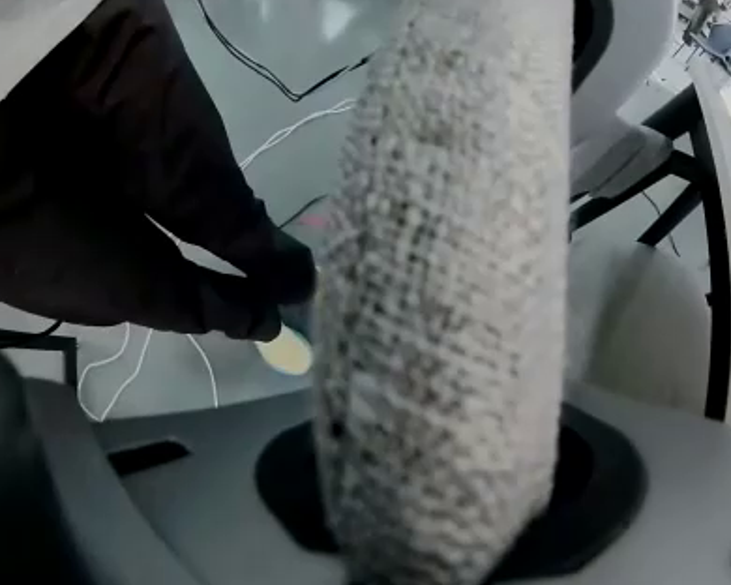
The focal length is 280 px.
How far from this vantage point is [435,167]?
0.352 feet

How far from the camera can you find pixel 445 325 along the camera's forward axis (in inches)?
4.71

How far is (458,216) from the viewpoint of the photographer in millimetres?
109

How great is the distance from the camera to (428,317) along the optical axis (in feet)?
0.397

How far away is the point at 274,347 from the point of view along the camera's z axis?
86.5 cm
